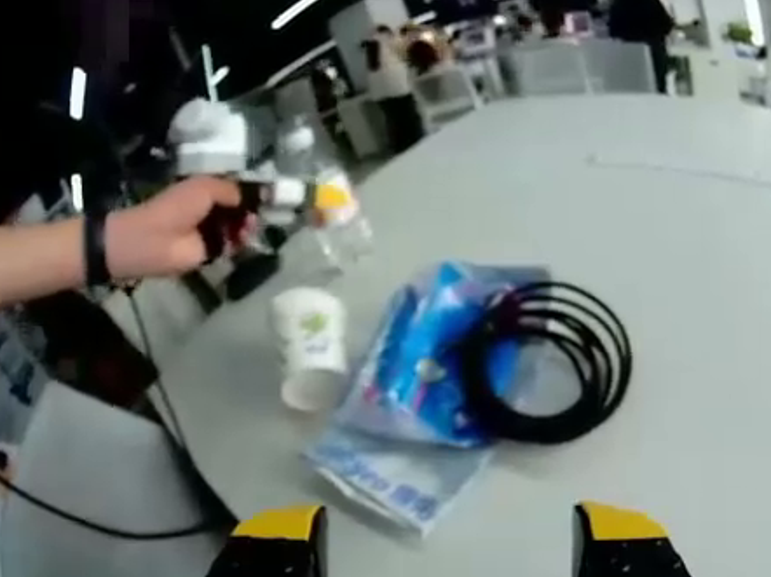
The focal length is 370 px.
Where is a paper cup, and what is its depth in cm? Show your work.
Position in the image: (306, 342)
Edge pixels: (279, 349), (346, 349)
Apparent span = 346 − 279 = 67 px
True span ≈ 5.0 cm
Distance = focal length × true span ÷ apparent span = 370 × 5.0 ÷ 67 = 27.6 cm
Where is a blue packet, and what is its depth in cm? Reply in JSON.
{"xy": [423, 372], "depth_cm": 24.1}
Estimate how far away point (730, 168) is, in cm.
35.3
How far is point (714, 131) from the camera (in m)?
0.453
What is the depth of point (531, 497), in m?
0.186
